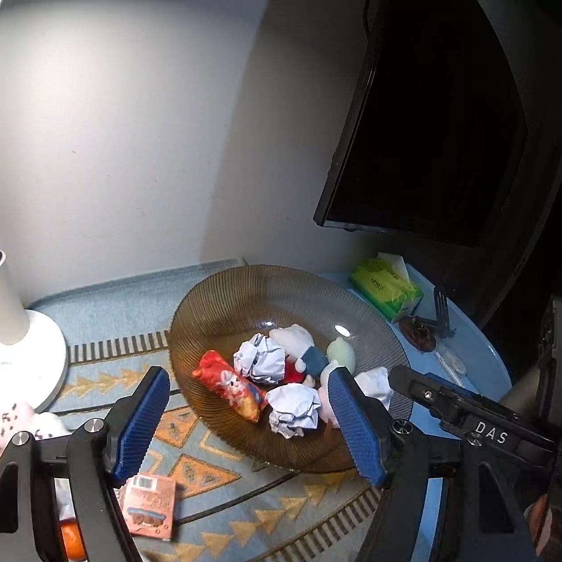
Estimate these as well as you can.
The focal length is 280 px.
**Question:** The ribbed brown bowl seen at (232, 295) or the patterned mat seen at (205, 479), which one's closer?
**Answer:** The patterned mat is in front.

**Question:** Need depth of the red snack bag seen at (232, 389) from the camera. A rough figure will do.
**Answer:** Maybe 25 cm.

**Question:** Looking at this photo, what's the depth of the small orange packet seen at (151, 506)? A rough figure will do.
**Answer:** Approximately 16 cm.

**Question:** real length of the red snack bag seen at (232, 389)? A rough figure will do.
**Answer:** 8 cm, roughly.

